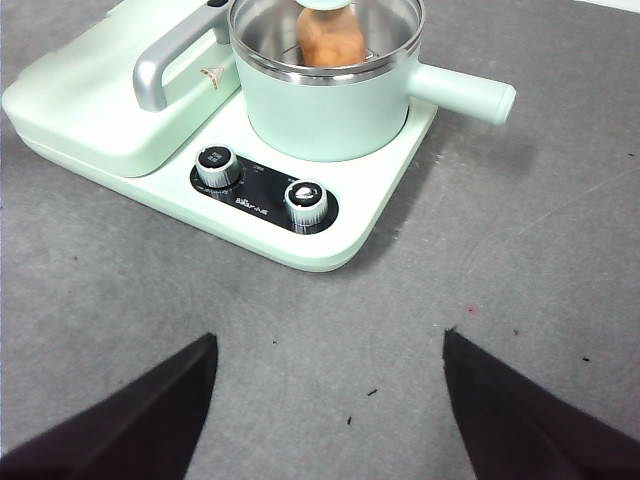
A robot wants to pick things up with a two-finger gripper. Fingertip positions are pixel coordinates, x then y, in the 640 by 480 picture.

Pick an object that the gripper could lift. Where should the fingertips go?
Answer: [[196, 186], [241, 158]]

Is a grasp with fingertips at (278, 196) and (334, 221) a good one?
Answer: Yes

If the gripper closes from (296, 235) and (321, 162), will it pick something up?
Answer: No

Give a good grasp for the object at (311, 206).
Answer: [[272, 209], [341, 205]]

